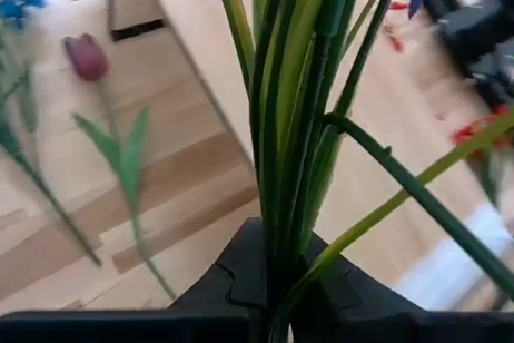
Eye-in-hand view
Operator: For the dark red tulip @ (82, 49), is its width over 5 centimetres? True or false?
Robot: False.
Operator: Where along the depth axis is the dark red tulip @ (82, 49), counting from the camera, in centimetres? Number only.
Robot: 36.5
